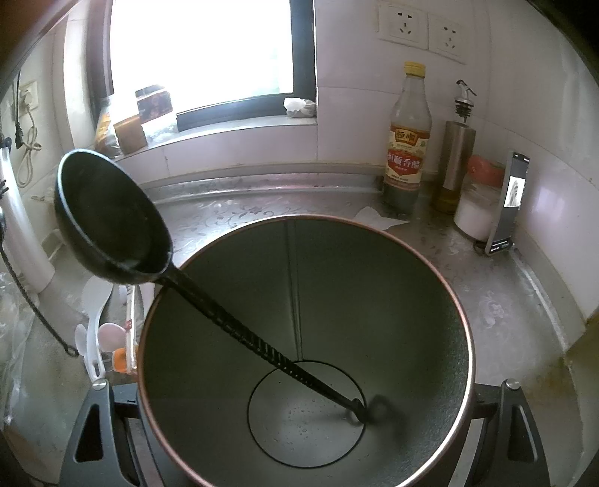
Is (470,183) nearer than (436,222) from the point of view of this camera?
Yes

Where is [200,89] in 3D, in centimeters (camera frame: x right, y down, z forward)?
(-24.2, -40.2, 38.4)

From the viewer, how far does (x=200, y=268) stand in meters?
0.088

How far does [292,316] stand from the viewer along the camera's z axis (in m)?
0.127

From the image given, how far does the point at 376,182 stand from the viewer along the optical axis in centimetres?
39.1

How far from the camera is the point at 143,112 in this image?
0.293m

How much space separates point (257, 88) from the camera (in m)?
0.394

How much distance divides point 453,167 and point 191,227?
44.1cm

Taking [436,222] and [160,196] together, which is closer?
[436,222]

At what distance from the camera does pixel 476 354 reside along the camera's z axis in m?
0.166

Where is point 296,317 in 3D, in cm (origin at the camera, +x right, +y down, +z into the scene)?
(-0.5, 3.1, 12.8)

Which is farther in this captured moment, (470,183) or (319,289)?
(470,183)

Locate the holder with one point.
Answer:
[387,306]

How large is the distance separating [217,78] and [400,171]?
444mm

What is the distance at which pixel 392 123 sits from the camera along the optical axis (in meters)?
0.284

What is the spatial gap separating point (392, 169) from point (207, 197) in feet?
1.088

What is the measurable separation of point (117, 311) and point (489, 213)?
521 mm

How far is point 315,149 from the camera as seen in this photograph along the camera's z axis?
365 mm
